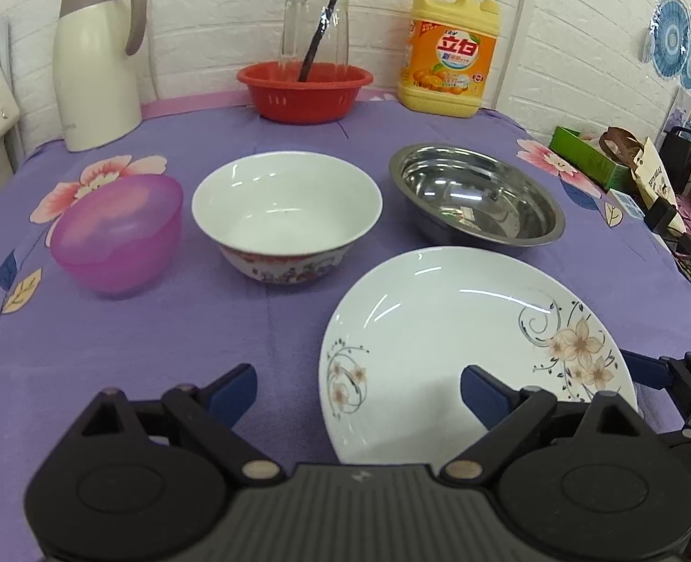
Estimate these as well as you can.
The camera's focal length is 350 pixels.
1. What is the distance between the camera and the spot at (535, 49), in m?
0.528 meters
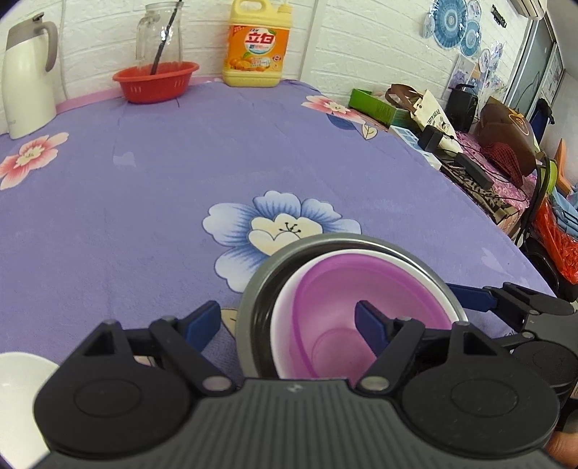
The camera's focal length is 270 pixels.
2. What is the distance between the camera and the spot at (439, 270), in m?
0.238 meters
